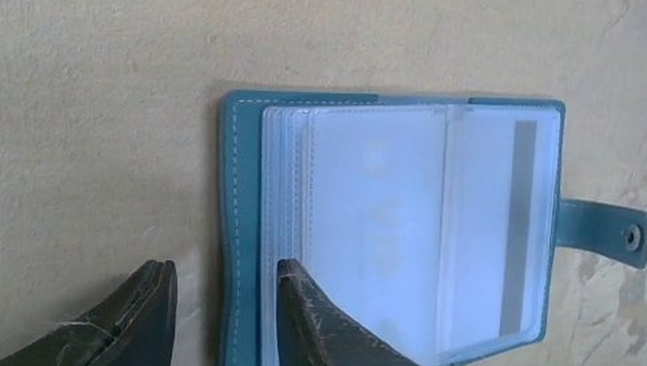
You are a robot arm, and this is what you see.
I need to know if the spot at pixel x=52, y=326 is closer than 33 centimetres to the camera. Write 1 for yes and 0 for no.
1

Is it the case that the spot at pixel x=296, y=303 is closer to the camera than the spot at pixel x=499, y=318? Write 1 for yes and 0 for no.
1

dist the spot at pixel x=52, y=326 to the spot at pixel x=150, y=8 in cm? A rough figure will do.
9 centimetres

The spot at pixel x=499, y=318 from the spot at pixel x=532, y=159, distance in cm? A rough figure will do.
6 centimetres

